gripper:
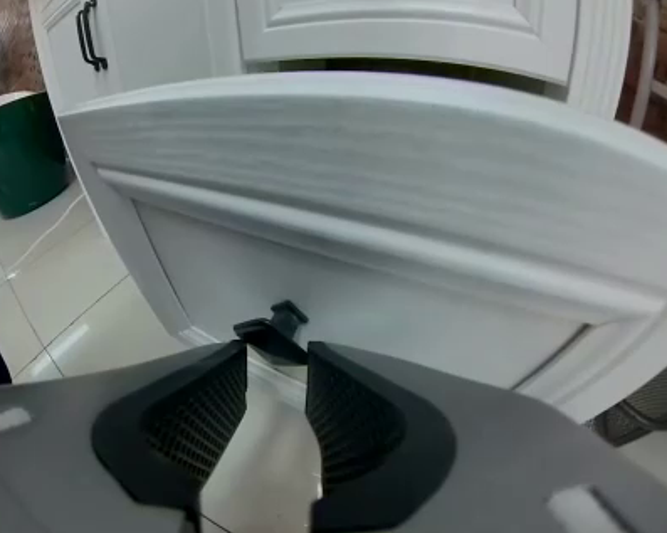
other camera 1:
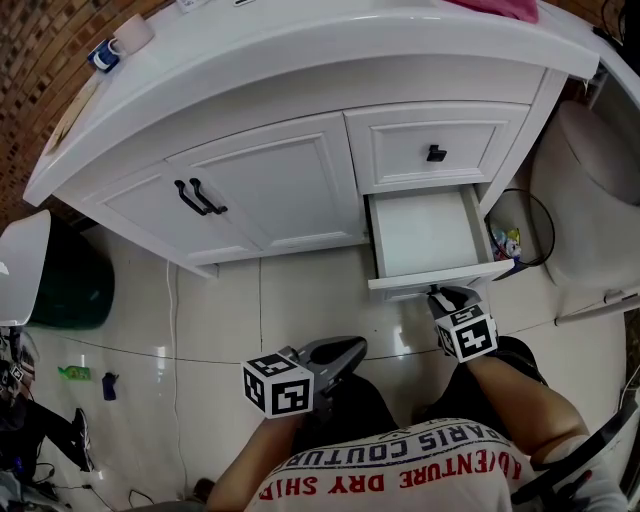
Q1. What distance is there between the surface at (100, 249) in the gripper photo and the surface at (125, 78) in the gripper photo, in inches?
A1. 22.7 inches.

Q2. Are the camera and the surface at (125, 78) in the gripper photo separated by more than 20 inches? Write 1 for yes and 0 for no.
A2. 0

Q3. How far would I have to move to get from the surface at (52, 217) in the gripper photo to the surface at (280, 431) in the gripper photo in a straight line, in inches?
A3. 48.0 inches.

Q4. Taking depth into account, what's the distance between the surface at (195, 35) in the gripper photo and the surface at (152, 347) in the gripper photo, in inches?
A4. 20.6 inches.

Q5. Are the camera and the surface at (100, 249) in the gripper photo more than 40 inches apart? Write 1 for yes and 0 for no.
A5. 0

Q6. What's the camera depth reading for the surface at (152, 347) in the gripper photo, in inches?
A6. 16.3 inches.

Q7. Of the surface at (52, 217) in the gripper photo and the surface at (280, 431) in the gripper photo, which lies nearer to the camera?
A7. The surface at (280, 431) in the gripper photo.

